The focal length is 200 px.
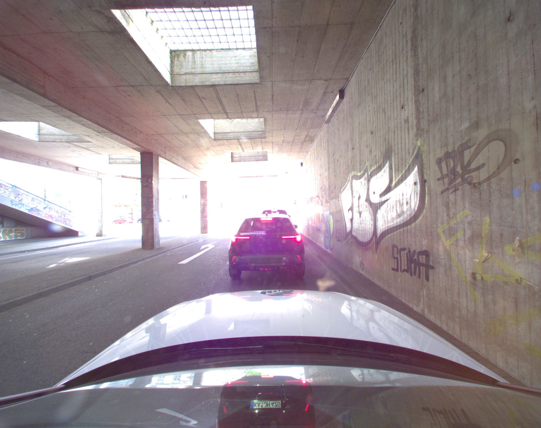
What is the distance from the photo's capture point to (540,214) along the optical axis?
61.2 inches

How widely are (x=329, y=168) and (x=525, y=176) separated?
5.75 m

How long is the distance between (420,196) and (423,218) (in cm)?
30

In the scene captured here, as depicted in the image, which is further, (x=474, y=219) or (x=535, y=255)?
(x=474, y=219)

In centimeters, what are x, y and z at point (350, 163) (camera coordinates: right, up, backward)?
(200, 127, -529)

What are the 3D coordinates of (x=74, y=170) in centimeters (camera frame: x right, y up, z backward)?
(-1337, 283, -1356)

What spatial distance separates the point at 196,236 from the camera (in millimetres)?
13629

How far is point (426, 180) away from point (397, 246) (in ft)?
3.78

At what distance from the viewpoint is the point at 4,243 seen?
467 inches

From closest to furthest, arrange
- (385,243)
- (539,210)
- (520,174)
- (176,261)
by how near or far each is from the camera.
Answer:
(539,210) → (520,174) → (385,243) → (176,261)

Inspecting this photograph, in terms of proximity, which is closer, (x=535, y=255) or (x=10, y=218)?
(x=535, y=255)

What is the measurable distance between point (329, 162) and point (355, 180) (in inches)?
92.9

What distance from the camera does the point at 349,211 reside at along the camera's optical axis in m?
5.43

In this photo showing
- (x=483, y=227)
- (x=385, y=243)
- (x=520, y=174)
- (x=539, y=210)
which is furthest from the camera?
(x=385, y=243)

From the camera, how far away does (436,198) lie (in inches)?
100

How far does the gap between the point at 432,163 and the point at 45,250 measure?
1603cm

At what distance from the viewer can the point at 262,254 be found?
173 inches

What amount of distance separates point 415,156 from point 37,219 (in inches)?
811

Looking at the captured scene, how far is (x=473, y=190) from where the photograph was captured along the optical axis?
82.0 inches

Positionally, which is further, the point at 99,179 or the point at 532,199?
the point at 99,179

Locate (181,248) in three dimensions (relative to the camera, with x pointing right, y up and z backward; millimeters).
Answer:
(-4228, -1597, -9176)

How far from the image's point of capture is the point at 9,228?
1293 cm

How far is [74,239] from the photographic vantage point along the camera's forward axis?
13882 mm
